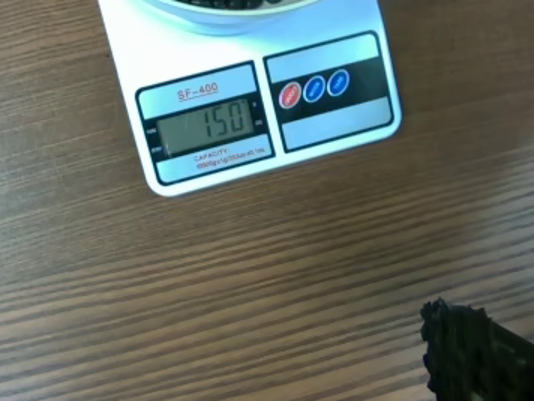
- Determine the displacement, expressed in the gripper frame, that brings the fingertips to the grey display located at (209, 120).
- Left: 0.1 in, down: 1.2 in, forward: 7.1 in.
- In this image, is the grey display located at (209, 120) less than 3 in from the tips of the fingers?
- No.
